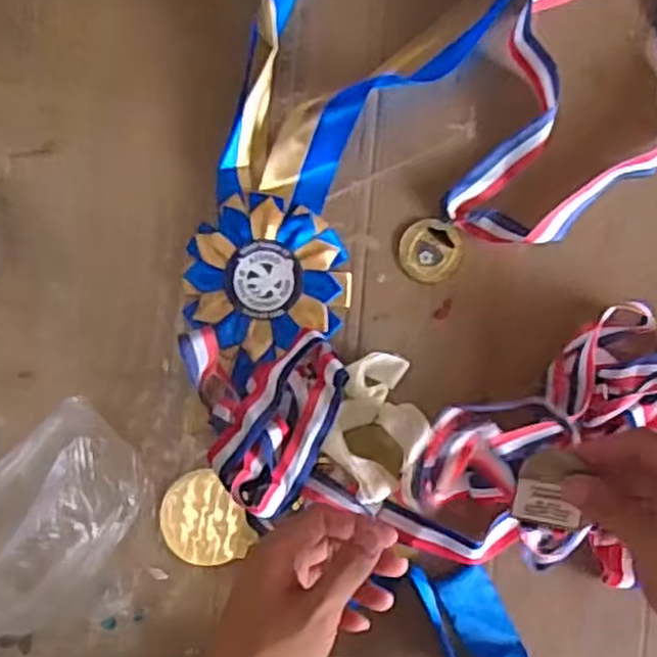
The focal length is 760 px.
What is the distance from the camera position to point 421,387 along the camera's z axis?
598mm

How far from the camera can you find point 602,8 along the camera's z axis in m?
0.65

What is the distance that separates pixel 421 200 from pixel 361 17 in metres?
0.15

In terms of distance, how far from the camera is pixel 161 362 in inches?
23.23

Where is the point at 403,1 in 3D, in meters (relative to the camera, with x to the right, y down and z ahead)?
(0.057, -0.249, 0.645)

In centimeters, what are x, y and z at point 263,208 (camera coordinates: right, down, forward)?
(-5.0, -8.7, 60.1)

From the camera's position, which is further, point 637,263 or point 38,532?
point 637,263

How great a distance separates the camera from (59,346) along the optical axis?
60.2cm

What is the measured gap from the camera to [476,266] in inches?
23.79

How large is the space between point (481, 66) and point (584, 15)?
96 millimetres

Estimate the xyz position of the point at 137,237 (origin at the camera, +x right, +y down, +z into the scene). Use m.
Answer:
(-0.149, -0.067, 0.609)

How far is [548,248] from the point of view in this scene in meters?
0.60

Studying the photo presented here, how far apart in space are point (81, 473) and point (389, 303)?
10.33 inches

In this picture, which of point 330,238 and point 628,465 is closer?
point 628,465

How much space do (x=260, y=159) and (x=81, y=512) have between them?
0.985ft

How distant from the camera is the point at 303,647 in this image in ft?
1.21

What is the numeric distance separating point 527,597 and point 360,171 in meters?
0.36

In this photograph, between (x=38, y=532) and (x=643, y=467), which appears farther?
(x=38, y=532)

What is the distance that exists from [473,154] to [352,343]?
173mm

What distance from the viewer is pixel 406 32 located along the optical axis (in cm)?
64.3

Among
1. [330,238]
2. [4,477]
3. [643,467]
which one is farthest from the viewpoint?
[330,238]

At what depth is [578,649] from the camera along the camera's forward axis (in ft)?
1.83

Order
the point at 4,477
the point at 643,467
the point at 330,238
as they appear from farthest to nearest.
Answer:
the point at 330,238 > the point at 4,477 > the point at 643,467
